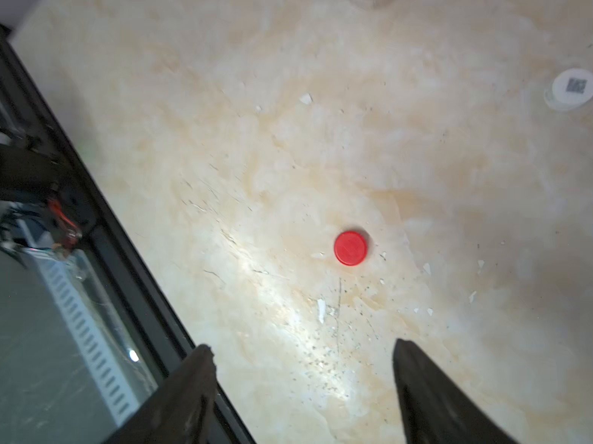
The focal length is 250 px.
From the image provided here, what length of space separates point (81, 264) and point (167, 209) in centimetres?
14.1

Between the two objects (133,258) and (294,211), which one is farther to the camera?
(133,258)

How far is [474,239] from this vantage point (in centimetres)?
21.8

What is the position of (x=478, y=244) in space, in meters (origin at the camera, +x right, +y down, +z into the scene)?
(0.158, 0.018, 0.216)

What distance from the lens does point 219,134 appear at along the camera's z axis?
294 mm

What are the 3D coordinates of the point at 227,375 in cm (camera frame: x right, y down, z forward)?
(-7.1, 14.9, 27.4)

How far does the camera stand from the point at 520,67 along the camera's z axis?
213 mm

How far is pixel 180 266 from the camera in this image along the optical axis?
298 millimetres

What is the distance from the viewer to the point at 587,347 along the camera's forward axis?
0.632ft

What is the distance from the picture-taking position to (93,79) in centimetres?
35.5

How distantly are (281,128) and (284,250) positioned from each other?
0.12m

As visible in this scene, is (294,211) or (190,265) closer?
(294,211)

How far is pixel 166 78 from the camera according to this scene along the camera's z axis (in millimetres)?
320

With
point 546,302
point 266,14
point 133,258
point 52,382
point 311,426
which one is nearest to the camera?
point 546,302

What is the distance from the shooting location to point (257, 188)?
277 mm

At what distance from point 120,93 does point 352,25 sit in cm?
30.6

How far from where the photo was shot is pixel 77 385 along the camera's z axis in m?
0.33

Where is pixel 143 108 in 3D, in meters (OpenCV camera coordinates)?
(-0.196, -0.137, 0.327)

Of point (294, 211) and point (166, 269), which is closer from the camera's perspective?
point (294, 211)

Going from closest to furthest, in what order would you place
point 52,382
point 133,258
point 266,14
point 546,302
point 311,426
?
point 546,302
point 311,426
point 266,14
point 133,258
point 52,382

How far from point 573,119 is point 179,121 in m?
0.39

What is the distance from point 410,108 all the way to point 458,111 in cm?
4.2

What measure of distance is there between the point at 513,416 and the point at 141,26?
561 millimetres
